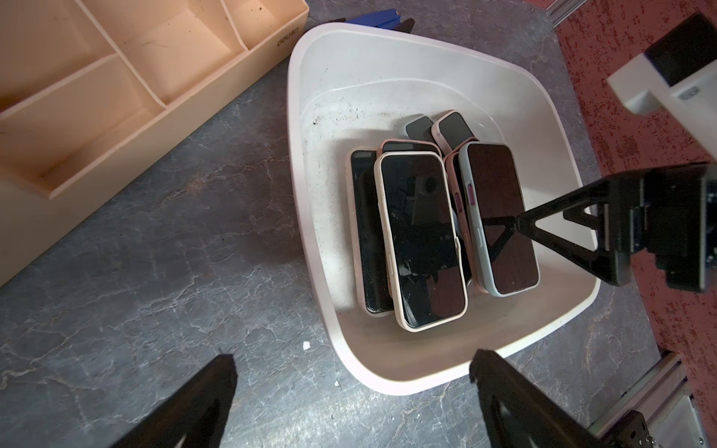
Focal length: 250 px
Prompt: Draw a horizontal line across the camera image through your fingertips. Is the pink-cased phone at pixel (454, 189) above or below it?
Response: above

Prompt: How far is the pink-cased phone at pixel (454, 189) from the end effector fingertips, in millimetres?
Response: 227 mm

